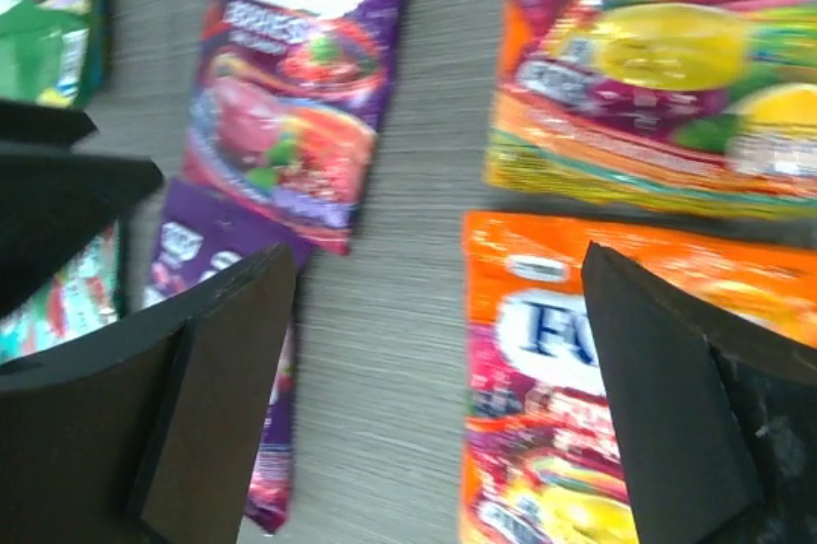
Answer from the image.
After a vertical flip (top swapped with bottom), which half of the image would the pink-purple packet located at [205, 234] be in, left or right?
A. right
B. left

B.

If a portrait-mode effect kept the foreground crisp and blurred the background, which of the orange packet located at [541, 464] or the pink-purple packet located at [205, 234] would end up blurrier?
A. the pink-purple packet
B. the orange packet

A.

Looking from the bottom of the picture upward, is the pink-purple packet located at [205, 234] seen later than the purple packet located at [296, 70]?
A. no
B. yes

A.

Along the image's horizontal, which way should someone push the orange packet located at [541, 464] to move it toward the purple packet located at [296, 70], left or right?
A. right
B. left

B.

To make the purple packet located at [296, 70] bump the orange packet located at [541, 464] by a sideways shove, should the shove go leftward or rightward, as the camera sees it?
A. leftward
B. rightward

B.

